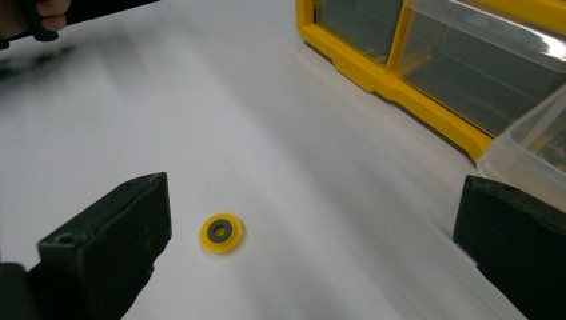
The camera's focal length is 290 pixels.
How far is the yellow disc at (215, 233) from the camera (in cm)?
20.7
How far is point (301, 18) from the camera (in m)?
0.33
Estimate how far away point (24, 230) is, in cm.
22.1
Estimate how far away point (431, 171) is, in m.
0.23
